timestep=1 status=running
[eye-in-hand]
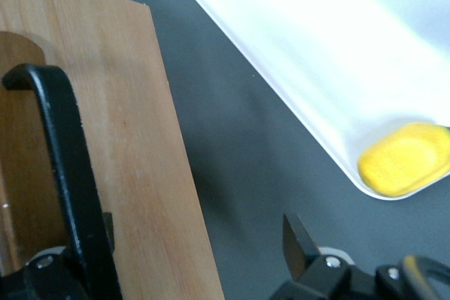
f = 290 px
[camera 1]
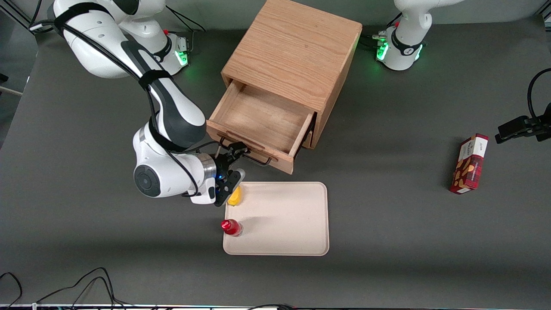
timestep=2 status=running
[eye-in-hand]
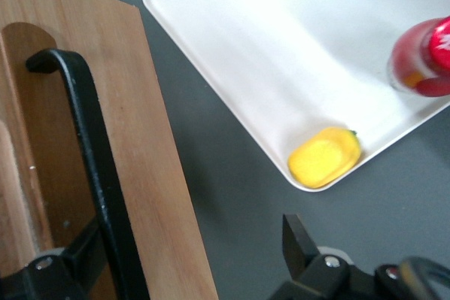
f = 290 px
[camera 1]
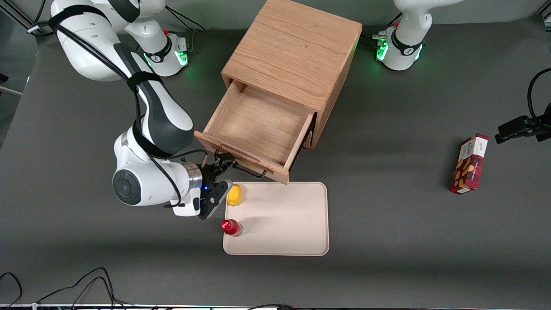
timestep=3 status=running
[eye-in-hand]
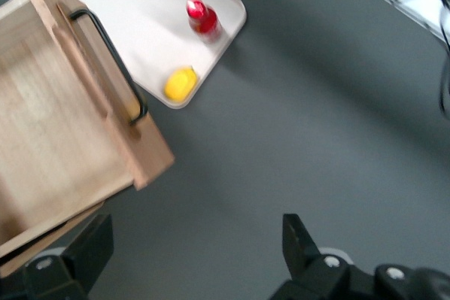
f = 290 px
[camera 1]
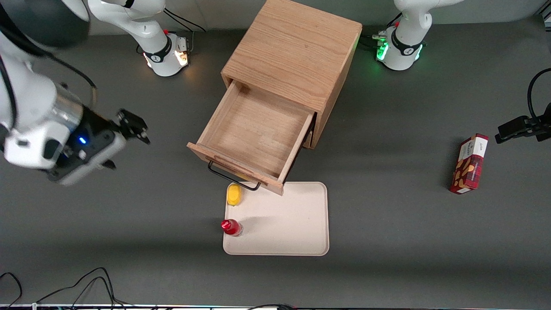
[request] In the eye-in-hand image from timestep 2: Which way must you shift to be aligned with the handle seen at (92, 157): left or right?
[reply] left
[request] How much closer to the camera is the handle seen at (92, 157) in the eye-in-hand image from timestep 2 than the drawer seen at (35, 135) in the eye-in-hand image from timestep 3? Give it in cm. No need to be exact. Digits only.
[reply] 29
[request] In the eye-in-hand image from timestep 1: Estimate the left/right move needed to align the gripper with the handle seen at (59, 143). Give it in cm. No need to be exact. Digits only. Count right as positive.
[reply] -4
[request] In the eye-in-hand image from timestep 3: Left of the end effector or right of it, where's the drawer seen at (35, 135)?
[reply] left
